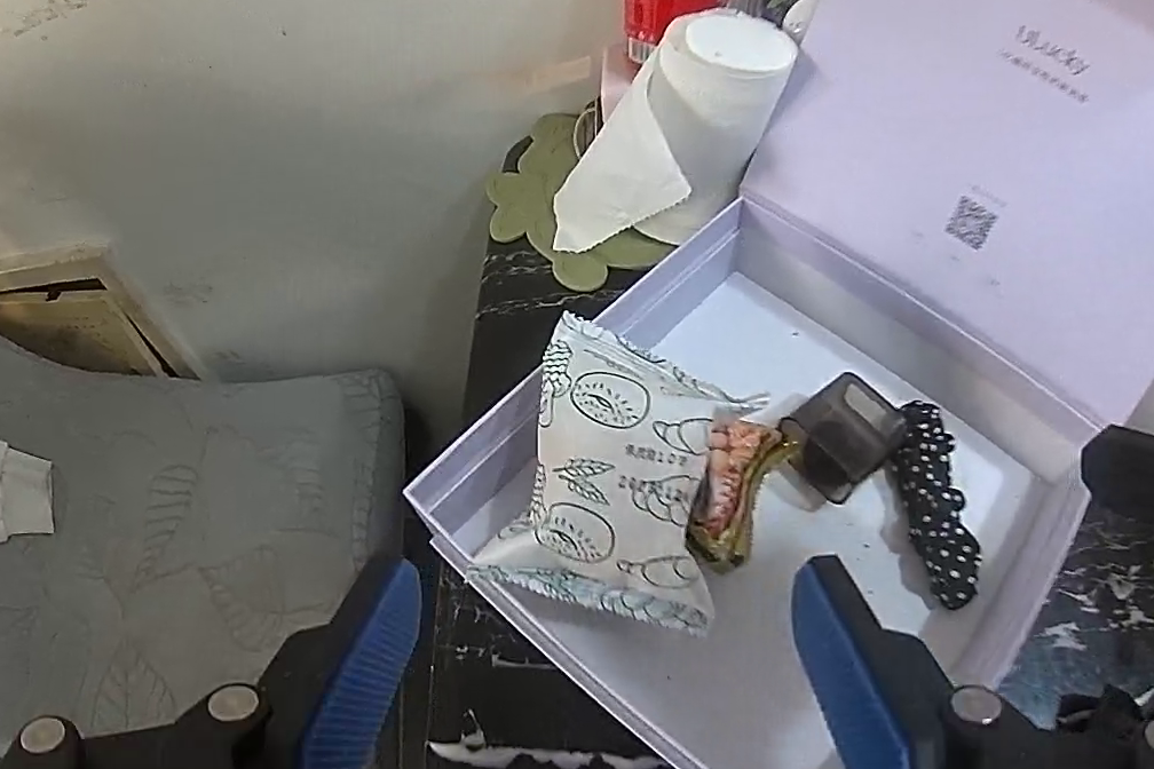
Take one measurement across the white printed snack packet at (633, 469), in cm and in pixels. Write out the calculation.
Real size ≈ 10.9 cm
Opposite edges: (587, 606), (670, 363)
Apparent size = √((670 - 587)² + (606 - 363)²) = 257 px
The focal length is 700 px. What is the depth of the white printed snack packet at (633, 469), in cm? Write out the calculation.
Depth = focal length × real size / apparent size = 700 × 10.9 / 257 = 29.7 cm
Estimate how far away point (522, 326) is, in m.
0.460
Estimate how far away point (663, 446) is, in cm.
28.1
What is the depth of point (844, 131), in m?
0.346
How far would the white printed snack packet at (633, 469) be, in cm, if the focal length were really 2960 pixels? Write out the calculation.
Depth = focal length × real size / apparent size = 2960 × 10.9 / 257 = 125.5 cm
